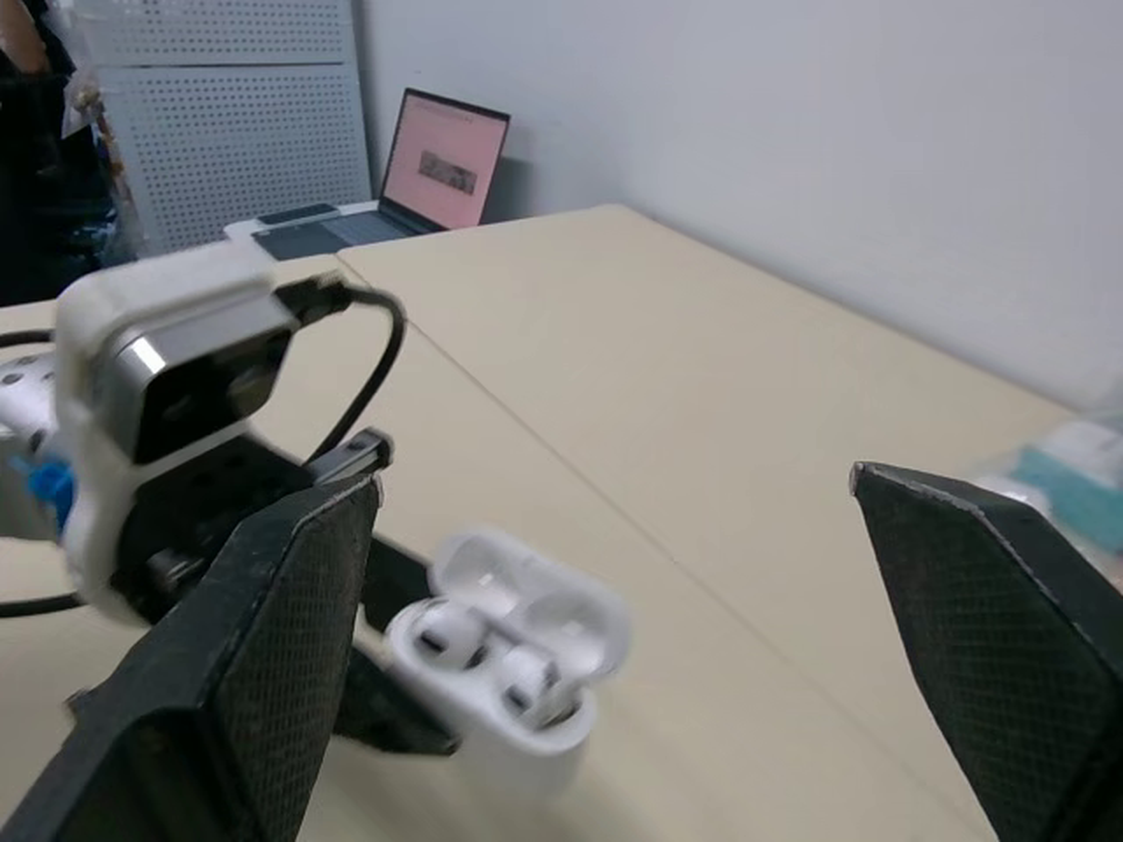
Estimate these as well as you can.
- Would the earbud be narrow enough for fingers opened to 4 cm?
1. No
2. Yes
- 2. Yes
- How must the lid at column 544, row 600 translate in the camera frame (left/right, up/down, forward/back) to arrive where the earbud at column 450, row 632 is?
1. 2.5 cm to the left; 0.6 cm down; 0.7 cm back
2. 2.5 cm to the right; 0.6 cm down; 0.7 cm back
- 1. 2.5 cm to the left; 0.6 cm down; 0.7 cm back
